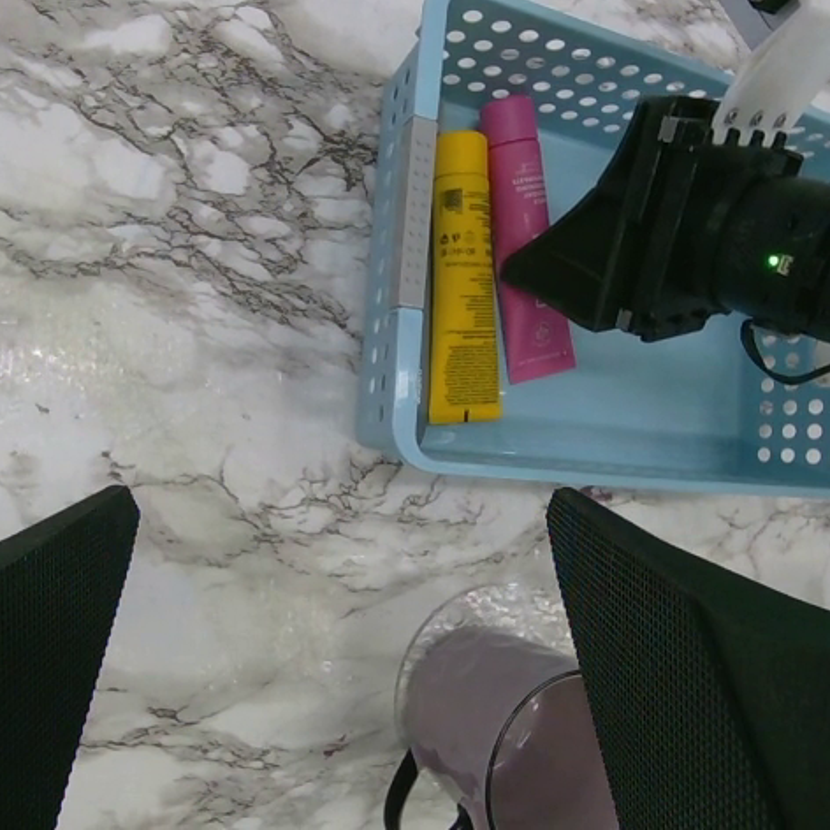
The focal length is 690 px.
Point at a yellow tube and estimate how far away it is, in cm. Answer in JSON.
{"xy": [465, 356], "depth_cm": 36.0}
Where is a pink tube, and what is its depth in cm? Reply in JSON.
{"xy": [535, 333], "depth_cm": 37.9}
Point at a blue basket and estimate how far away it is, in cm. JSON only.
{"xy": [672, 415], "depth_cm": 43.3}
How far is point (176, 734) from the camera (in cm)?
31.9
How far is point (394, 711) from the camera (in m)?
0.36
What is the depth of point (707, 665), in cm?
8.0
